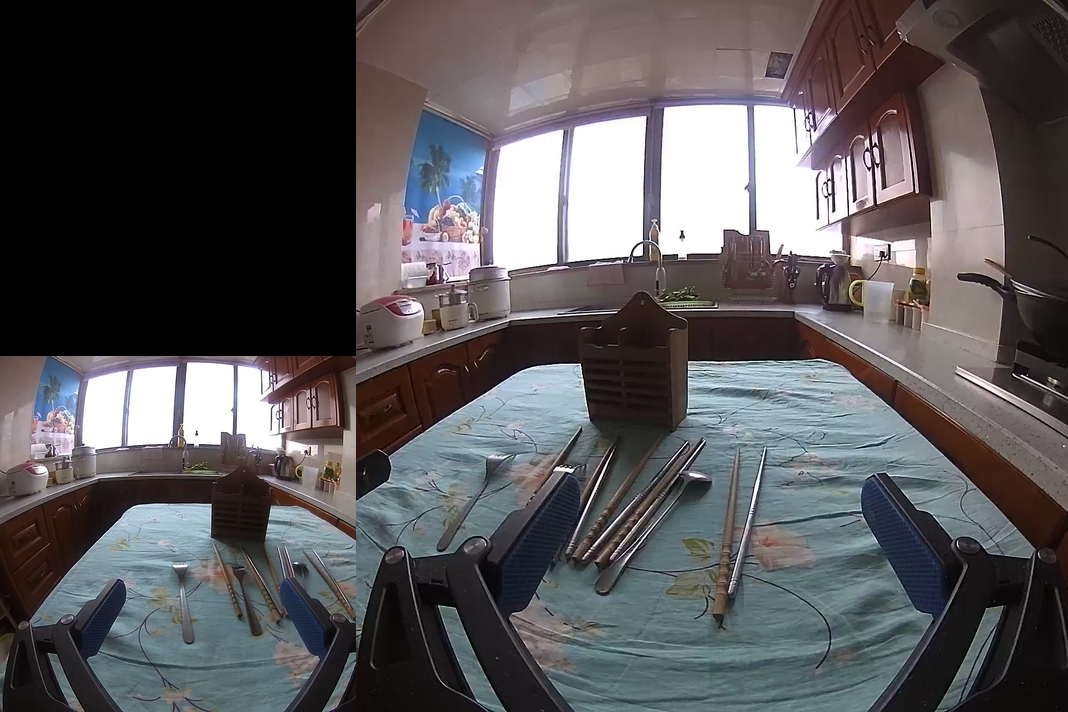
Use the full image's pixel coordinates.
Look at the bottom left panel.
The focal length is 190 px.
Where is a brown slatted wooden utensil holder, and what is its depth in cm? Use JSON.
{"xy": [241, 507], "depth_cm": 44.6}
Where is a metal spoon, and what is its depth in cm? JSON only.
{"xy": [300, 569], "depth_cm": 34.5}
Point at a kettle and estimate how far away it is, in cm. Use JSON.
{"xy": [283, 467], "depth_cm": 163.4}
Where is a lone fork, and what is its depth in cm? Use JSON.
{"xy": [184, 602], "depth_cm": 26.1}
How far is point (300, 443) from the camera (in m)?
1.89
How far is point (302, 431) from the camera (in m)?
1.39
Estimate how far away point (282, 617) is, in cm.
23.1
